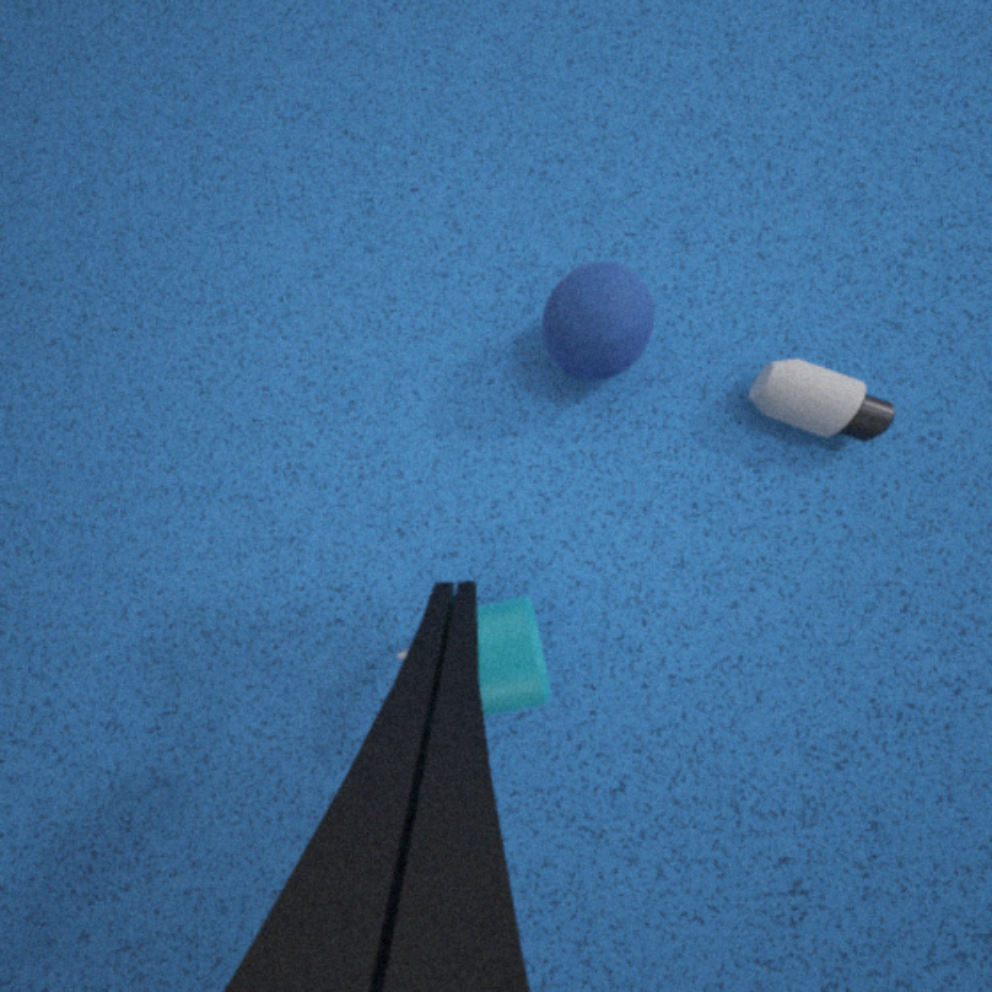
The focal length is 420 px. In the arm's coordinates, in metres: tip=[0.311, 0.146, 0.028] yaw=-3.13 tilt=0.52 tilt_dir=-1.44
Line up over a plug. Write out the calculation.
Plug: at (509, 658)
Spot straight below the gripper: (490, 590)
Error right in the picture ≈ 0.009 m
Error up in the picture ≈ -0.018 m
Picture right, in the arm's axes = (cos(yaw), sin(yaw)) = (cos(-3.13), sin(-3.13)) = (-1.000, -0.012)
Picture up, in the arm's axes = (-sin(yaw), cos(yaw)) = (0.012, -1.000)
Move = error right × picture right + error up × picture up = 0.009 × (-1.000, -0.012) + (-0.018) × (0.012, -1.000) = (-0.009, 0.018) m
New position = tip + move = (0.311, 0.146) + (-0.009, 0.018) = (0.302, 0.164) m
Length of the move = √((-0.009)² + 0.018²) = 0.02012 m
Lined up before moving (within 0.02 m)? 0.02012 ≥ 0.02, so no
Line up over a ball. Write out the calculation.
Ball: at (597, 321)
Spot straight below the gripper: (490, 590)
Error right in the picture ≈ 0.039 m
Error up in the picture ≈ 0.086 m
Picture right, in the arm's axes = (cos(yaw), sin(yaw)) = (cos(-3.13), sin(-3.13)) = (-1.000, -0.012)
Picture up, in the arm's axes = (-sin(yaw), cos(yaw)) = (0.012, -1.000)
Move = error right × picture right + error up × picture up = 0.039 × (-1.000, -0.012) + 0.086 × (0.012, -1.000) = (-0.038, -0.086) m
New position = tip + move = (0.311, 0.146) + (-0.038, -0.086) = (0.273, 0.060) m
Length of the move = √((-0.038)² + (-0.086)²) = 0.094 m
Lined up before moving (within 0.02 m)? 0.094 ≥ 0.02, so no
